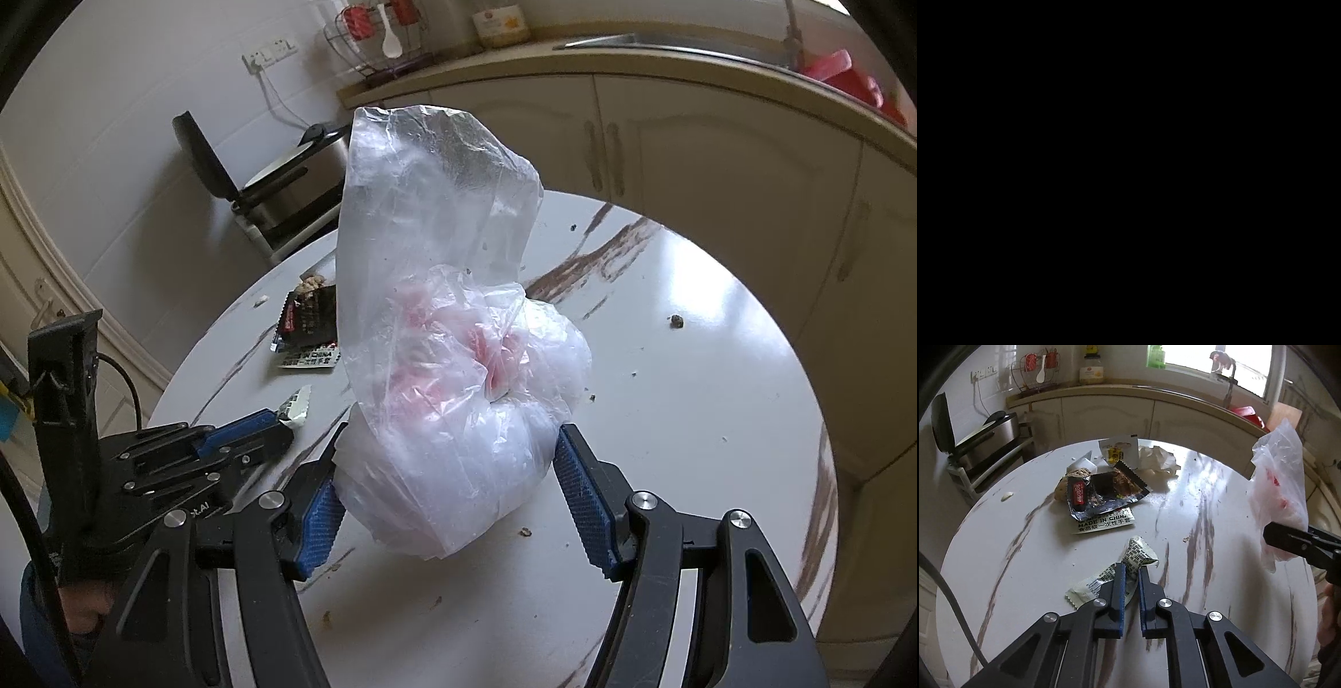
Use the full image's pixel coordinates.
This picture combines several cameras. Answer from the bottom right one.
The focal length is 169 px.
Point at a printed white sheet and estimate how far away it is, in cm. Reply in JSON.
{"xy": [1103, 523], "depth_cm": 17.2}
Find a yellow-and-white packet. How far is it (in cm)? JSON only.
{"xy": [1120, 451], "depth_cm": 22.5}
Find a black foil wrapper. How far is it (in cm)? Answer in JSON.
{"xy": [1101, 492], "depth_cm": 18.0}
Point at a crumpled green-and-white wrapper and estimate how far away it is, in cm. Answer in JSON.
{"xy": [1141, 554], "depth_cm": 13.3}
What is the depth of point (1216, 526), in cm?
18.6
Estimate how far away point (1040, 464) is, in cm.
24.9
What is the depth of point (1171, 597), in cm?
13.3
